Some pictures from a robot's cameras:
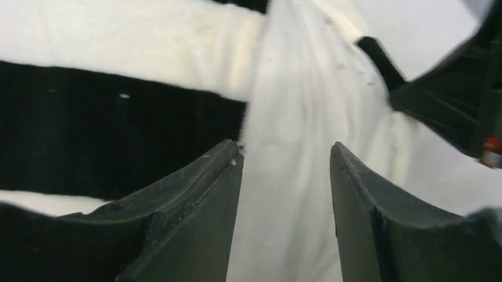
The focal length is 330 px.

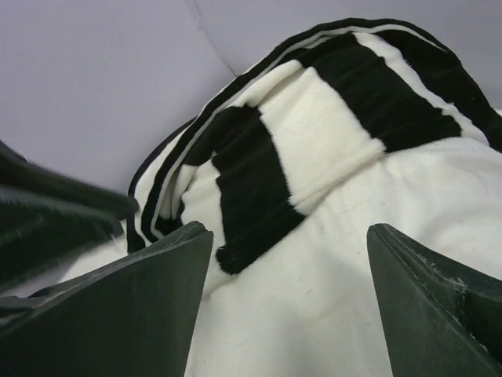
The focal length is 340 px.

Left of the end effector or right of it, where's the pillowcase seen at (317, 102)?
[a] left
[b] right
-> b
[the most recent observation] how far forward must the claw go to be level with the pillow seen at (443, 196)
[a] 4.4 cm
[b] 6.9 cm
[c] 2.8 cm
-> a
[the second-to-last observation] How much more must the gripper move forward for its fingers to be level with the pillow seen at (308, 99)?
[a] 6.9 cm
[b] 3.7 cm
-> a
